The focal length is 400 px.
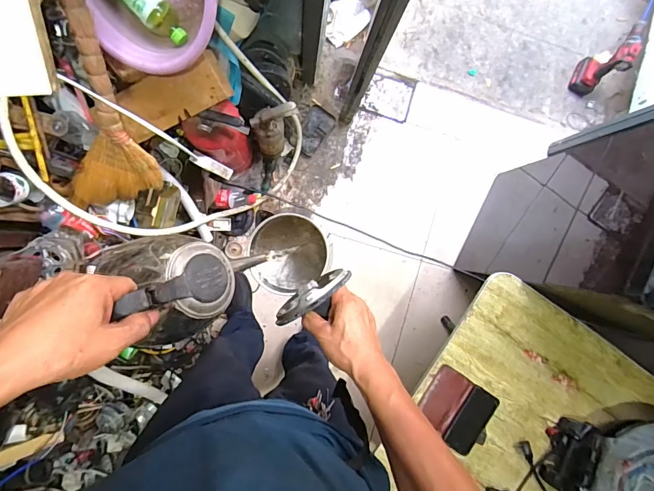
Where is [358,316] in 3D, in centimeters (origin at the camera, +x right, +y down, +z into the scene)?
(4.0, 9.2, 51.5)

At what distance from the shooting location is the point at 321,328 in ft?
1.687

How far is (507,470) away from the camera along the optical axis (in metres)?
1.018

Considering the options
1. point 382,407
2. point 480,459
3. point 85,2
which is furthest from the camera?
point 480,459

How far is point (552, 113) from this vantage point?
159.7cm

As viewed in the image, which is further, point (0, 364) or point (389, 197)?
point (389, 197)

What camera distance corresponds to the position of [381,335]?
4.786 ft

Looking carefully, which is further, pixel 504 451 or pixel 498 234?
pixel 498 234

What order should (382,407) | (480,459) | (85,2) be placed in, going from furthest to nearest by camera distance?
(480,459) > (85,2) > (382,407)

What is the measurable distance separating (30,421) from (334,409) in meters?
0.930

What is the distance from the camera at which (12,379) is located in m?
0.280

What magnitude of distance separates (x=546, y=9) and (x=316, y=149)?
111.8cm

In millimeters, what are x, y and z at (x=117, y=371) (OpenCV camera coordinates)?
(-600, 363, 1139)

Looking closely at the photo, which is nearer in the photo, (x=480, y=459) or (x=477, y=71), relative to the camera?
(x=480, y=459)

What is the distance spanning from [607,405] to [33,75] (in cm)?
137.5

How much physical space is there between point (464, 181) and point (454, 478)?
1.265m

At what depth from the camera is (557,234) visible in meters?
1.475

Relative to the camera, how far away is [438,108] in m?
1.535

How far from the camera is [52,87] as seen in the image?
1.384 ft

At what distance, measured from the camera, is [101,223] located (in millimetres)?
1038

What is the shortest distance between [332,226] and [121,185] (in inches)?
27.84

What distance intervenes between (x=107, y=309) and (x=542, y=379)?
105.3cm

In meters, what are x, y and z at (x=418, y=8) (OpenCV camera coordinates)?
(0.346, -0.901, 1.508)
